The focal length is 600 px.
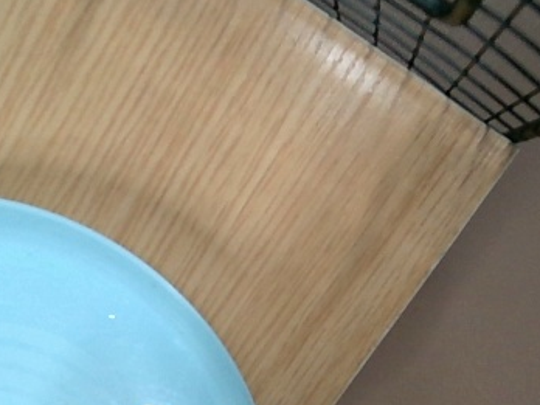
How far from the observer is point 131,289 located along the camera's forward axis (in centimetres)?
15.8

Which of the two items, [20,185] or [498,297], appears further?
[498,297]

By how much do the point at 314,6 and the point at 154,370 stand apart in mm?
105

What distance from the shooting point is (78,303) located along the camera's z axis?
0.16 m

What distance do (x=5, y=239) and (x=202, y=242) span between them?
5.0cm

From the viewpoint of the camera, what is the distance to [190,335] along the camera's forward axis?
0.16 meters

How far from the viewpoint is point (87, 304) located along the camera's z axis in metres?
0.16

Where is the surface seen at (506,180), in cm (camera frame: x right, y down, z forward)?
(12.2, -1.1, 30.6)

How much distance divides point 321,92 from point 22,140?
83 mm

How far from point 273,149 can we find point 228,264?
0.03 metres

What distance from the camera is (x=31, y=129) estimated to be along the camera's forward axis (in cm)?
17.1

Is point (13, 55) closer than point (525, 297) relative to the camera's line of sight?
Yes

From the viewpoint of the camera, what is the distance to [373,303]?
0.534ft

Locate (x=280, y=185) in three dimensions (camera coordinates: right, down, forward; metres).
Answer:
(0.003, -0.004, 0.164)

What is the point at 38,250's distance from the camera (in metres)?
0.16

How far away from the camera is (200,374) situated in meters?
0.16

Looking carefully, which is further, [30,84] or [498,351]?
[498,351]

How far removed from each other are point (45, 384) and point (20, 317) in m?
0.02

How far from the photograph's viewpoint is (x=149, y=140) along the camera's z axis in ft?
0.55

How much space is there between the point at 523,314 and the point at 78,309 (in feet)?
0.78

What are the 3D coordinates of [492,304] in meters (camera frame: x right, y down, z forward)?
(0.118, 0.054, 0.308)
